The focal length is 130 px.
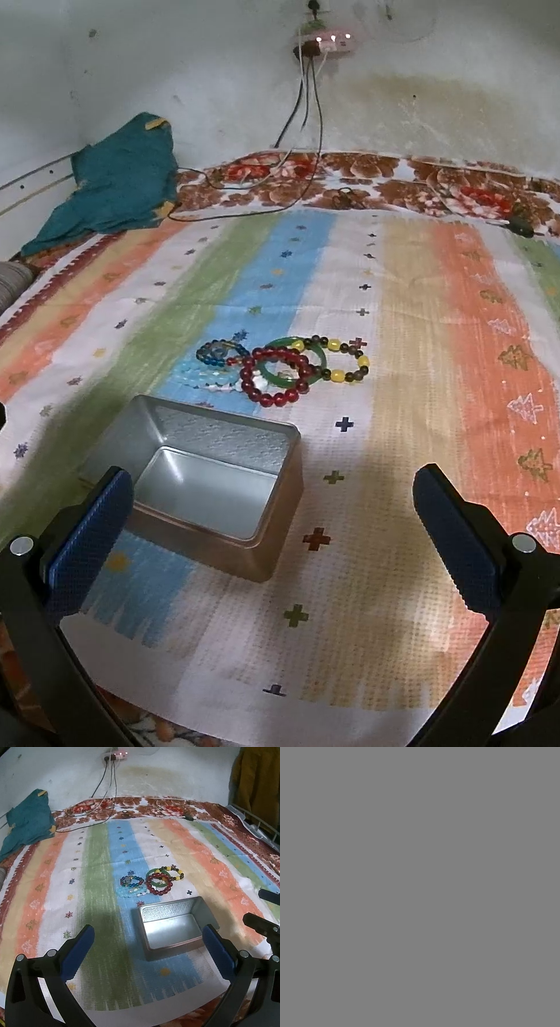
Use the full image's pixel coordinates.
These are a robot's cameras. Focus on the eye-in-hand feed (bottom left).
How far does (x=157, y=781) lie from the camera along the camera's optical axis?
0.806m

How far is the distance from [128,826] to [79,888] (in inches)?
17.35

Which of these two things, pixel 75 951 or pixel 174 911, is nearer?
pixel 75 951

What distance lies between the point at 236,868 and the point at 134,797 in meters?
0.871

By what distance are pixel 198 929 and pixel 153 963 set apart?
0.431ft

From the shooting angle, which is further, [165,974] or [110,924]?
[110,924]

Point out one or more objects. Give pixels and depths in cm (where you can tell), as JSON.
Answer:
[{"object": "green bangle", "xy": [154, 883]}, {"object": "striped cloth", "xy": [103, 876], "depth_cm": 39.1}, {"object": "brown coat", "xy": [258, 779]}, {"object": "teal garment", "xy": [28, 822]}]

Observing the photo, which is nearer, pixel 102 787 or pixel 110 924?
pixel 110 924

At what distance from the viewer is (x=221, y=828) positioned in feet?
2.601

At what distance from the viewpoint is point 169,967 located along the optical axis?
0.712ft

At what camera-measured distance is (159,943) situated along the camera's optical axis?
10.13 inches

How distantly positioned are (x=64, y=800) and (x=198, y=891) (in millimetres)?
1115

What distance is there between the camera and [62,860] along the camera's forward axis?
0.438 m

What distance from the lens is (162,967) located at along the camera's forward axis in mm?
218

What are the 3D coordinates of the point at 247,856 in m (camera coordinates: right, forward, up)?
(0.602, 0.549, 0.178)

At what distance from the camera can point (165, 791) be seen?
885mm

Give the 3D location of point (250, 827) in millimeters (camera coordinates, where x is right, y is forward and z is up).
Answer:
(1009, 808, 564)

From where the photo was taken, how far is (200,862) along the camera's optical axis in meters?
0.453
